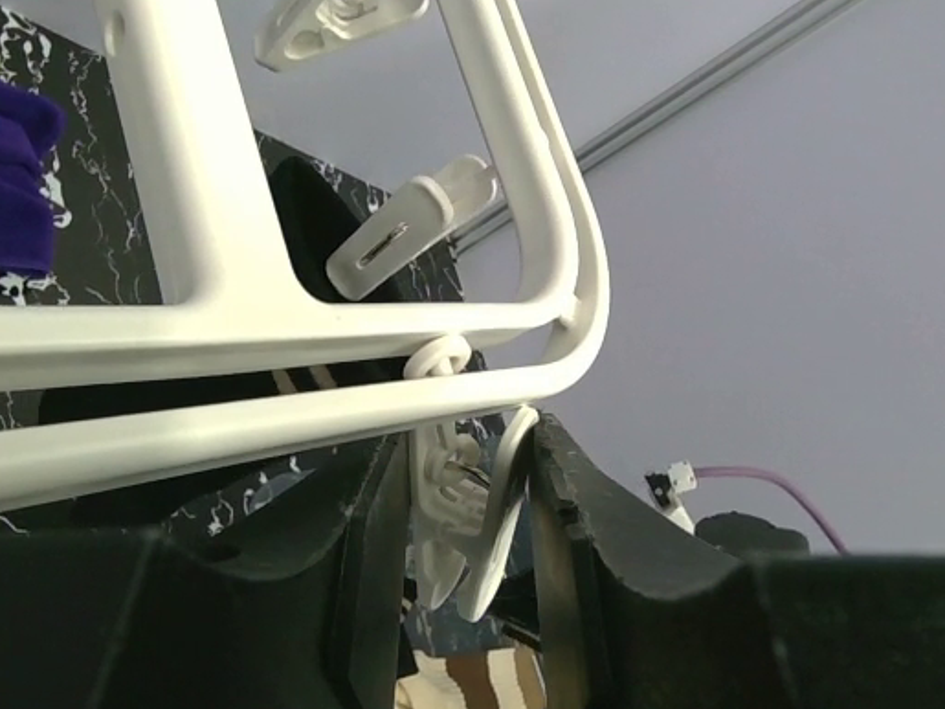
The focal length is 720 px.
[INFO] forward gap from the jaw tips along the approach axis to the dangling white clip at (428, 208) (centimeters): 5.2
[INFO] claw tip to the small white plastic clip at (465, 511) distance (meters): 0.018
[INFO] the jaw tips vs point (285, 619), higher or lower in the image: higher
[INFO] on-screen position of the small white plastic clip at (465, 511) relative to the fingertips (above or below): below
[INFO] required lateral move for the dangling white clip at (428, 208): left
